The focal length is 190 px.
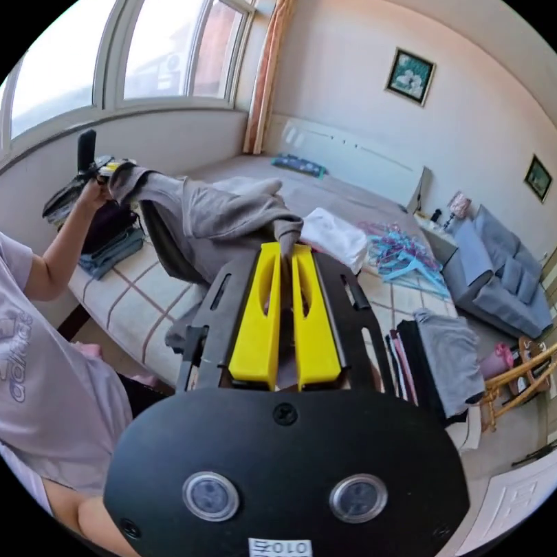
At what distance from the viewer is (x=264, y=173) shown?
1.51 m

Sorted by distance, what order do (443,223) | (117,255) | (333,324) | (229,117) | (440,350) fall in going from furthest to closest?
(443,223) → (229,117) → (117,255) → (440,350) → (333,324)

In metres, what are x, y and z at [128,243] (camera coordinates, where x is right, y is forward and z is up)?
(-0.590, 0.619, 0.129)

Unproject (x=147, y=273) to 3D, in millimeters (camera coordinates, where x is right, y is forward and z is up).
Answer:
(-464, 597, 15)

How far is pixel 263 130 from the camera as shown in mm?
1723

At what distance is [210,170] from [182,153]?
27.0cm

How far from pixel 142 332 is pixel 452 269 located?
96.77 inches

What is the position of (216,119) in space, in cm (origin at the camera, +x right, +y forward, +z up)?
(-55.4, 126.7, 133.5)

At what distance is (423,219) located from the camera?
172.5 cm

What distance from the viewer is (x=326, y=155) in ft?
5.95

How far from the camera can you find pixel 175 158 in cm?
114.1

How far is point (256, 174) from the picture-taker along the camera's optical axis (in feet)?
4.81

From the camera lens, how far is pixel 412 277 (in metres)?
0.85

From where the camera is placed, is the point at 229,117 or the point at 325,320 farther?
the point at 229,117

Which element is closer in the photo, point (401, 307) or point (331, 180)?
point (401, 307)

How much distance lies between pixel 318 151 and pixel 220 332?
2.29 meters

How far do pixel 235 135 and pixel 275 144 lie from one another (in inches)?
20.97

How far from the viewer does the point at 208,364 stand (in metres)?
0.06

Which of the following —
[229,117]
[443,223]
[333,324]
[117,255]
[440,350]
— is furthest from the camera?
[443,223]

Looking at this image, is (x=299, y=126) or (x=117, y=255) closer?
(x=117, y=255)

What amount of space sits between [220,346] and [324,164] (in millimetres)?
2276

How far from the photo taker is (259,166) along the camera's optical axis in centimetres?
163.4

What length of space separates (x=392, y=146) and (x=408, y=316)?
1.85 metres
